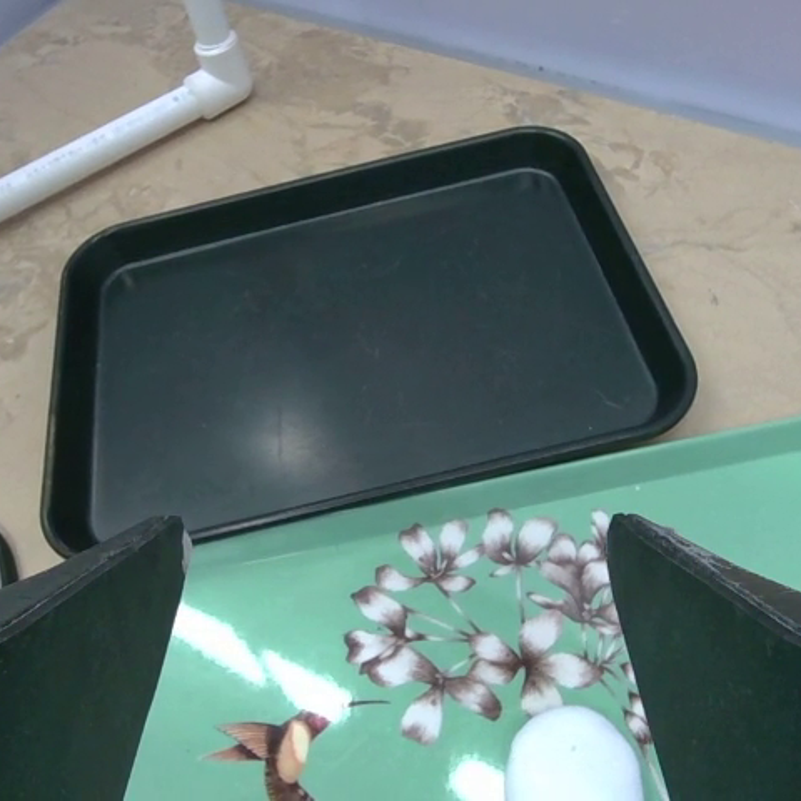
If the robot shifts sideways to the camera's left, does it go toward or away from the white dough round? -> away from
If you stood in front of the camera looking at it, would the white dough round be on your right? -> no
